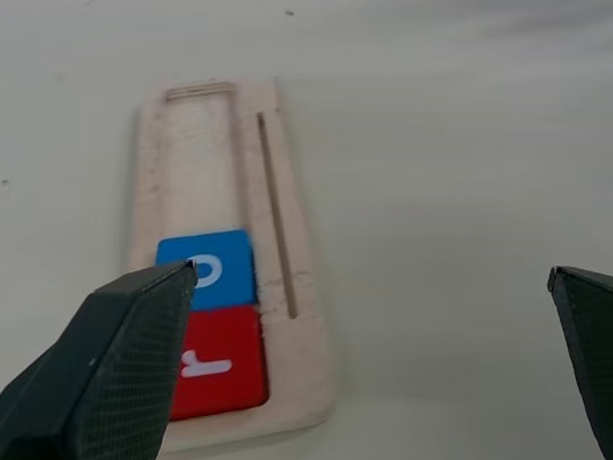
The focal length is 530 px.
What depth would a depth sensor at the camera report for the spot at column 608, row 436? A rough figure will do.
0.08 metres
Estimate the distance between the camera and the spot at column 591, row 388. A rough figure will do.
0.09 metres
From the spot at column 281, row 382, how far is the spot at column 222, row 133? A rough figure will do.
0.13 metres
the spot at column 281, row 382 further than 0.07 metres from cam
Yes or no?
yes
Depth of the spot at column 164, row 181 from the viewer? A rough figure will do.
0.23 metres
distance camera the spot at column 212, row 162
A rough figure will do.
0.24 metres
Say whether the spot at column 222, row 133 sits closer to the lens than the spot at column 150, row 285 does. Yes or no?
no
